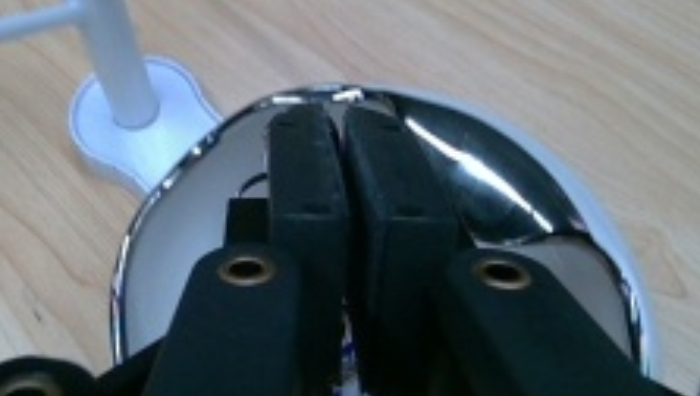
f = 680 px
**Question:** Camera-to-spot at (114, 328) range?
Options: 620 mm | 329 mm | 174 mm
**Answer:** 174 mm

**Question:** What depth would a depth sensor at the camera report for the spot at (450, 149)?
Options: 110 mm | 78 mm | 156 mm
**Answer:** 156 mm

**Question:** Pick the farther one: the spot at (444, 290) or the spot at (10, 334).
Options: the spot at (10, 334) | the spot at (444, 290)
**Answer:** the spot at (10, 334)

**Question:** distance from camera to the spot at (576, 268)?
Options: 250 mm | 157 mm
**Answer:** 157 mm

